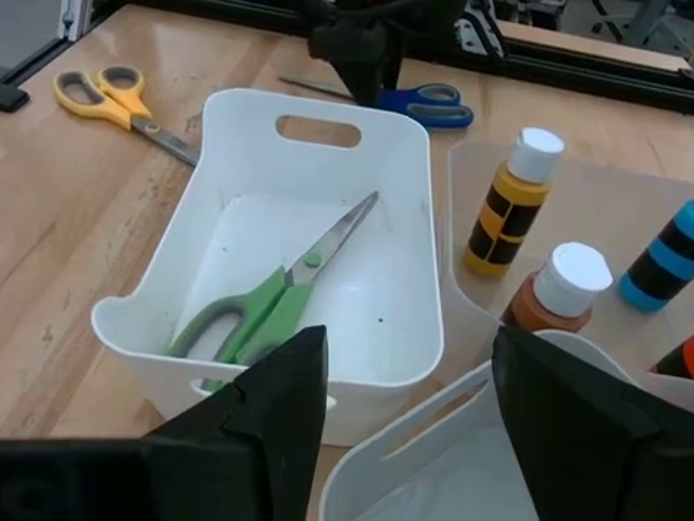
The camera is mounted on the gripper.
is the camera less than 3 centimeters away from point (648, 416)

No

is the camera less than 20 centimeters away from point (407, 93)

No

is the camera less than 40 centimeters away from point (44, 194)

Yes

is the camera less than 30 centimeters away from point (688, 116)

No

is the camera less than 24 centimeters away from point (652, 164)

No

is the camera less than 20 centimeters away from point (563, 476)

Yes

